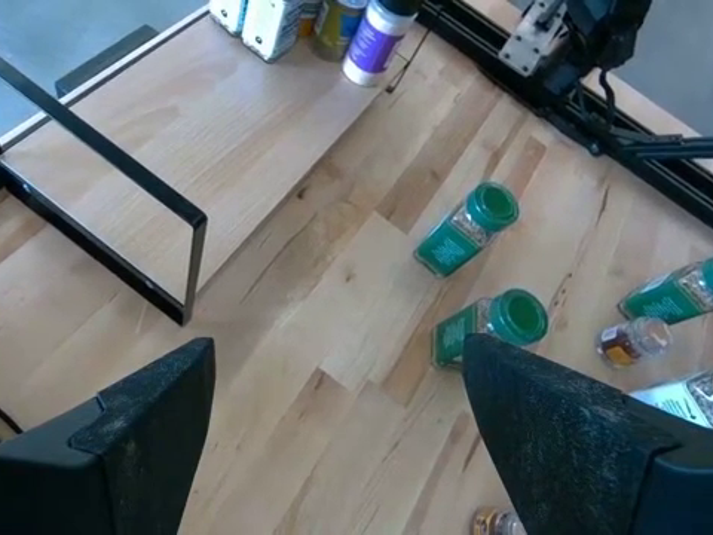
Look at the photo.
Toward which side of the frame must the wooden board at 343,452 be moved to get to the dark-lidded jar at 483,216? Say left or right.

right

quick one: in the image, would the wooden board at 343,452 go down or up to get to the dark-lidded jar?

up

